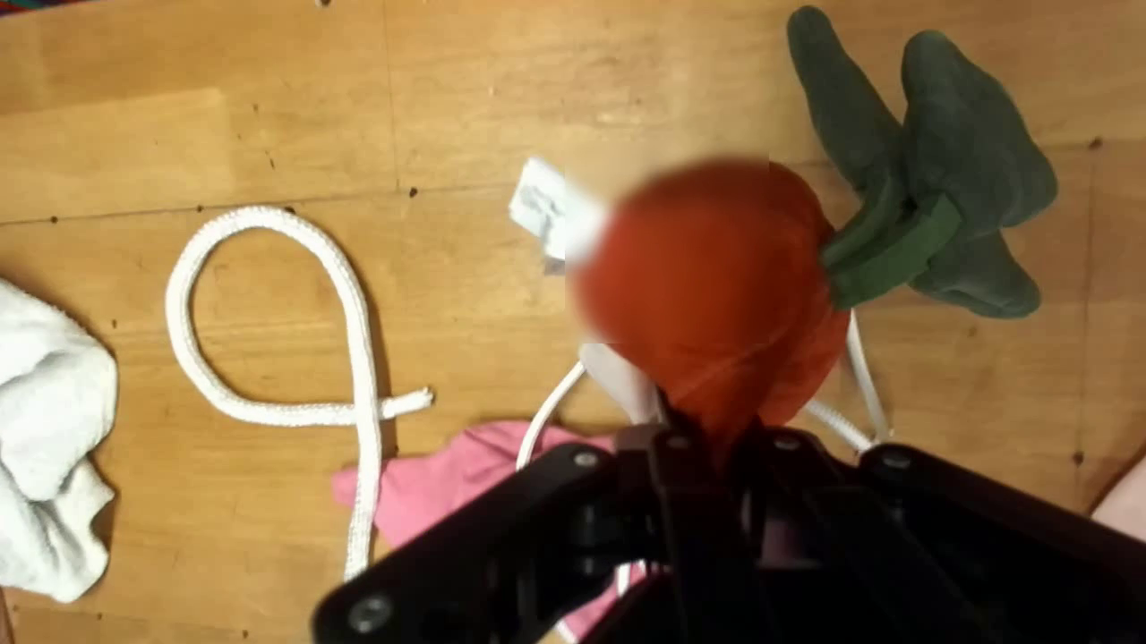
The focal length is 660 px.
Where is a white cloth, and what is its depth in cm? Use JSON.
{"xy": [53, 430], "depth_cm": 48.5}
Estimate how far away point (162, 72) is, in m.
0.44
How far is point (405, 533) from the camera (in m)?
0.43
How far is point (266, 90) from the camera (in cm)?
42.5
